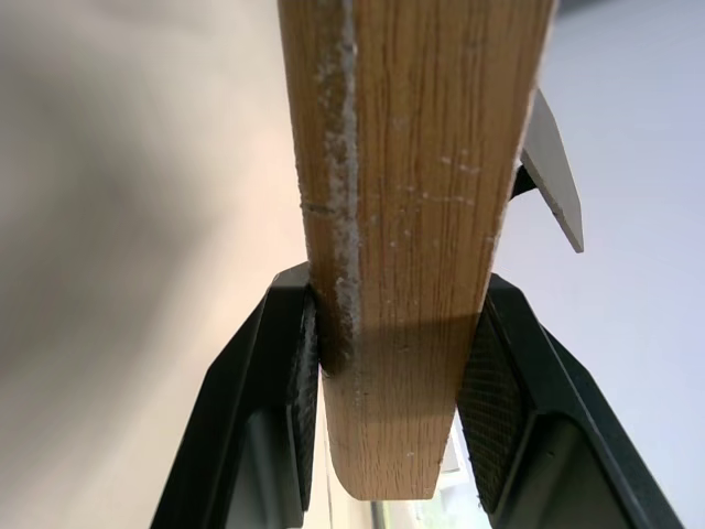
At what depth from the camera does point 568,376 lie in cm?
6.1

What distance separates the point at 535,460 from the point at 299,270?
0.050 meters

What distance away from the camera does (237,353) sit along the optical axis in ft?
0.207

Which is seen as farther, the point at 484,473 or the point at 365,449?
the point at 365,449

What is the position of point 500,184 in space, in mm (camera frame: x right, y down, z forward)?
(21, -11, 61)

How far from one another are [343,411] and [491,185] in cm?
5.6

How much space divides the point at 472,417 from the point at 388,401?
0.017 meters

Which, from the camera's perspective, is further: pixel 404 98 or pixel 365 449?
pixel 365 449

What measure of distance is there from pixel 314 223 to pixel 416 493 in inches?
3.65

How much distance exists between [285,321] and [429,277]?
0.023m

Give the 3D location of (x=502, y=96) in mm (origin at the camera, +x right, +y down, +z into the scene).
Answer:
(20, -22, 56)

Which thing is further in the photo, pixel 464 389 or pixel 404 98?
pixel 464 389

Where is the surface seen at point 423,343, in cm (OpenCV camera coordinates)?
(1.3, 1.3, 7.4)

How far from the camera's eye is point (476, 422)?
7.4 cm

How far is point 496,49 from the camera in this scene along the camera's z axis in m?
0.054

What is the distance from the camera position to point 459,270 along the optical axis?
6.6cm

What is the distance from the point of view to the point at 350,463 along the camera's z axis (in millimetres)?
107

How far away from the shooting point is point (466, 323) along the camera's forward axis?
7.2 centimetres

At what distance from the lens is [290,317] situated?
67 mm

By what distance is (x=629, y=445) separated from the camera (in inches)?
2.24

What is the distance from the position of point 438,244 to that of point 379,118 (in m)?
0.020
